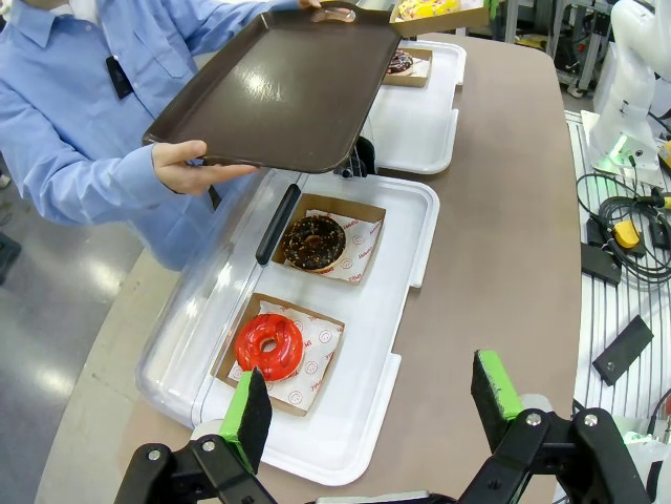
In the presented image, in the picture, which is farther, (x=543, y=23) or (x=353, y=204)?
(x=543, y=23)

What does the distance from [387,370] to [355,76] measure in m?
0.387

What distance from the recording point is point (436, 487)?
1.280 feet

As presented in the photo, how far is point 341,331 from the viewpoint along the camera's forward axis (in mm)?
488

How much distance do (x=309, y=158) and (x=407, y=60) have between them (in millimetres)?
515

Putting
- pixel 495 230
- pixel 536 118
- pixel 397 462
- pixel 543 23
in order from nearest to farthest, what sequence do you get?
pixel 397 462
pixel 495 230
pixel 536 118
pixel 543 23

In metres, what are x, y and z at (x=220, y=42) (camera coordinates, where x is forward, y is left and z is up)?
(0.688, 0.243, 0.453)

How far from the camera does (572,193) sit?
57.5cm

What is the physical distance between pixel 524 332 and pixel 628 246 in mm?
402

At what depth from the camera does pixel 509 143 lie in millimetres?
649

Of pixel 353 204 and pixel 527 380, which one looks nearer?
pixel 527 380

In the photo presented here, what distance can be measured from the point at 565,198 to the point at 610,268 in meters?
0.205

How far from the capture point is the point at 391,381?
444 mm

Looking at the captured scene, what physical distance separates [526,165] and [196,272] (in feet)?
1.952

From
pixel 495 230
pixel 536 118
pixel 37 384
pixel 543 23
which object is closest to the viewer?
pixel 495 230

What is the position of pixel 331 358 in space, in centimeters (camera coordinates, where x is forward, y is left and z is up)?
(47.4, 0.5, -12.9)

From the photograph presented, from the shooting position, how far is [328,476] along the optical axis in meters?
0.396

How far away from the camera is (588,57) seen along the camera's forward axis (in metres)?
1.805

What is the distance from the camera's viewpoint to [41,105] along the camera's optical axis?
0.431m

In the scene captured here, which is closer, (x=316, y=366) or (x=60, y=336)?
(x=316, y=366)

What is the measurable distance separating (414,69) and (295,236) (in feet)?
1.684

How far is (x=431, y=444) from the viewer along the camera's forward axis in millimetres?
420

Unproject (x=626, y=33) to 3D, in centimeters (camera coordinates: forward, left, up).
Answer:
(54.2, -63.8, 49.2)
